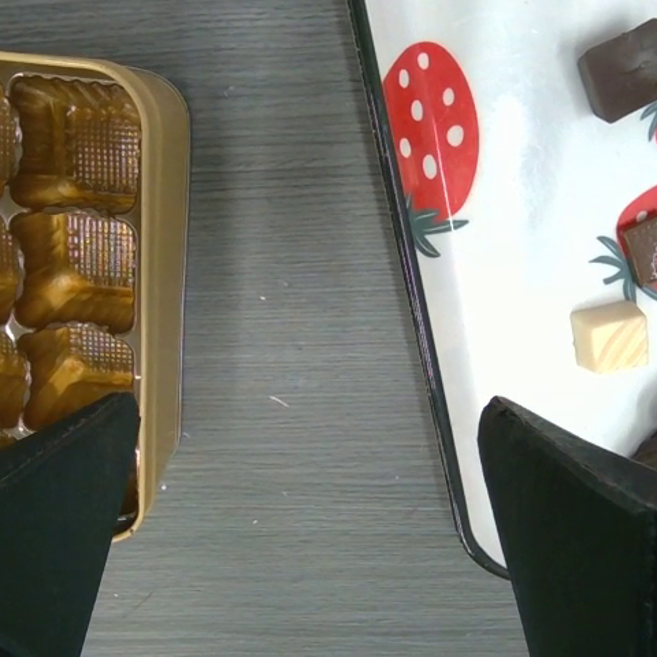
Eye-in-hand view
The cream square seen at <609, 327> lies to the gripper's right.
Along where the gripper points, the separation between its tips and the strawberry tray seen at <520, 178> is 12.0 centimetres.
Horizontally, the strawberry tray seen at <520, 178> is offset from the gripper to the right.
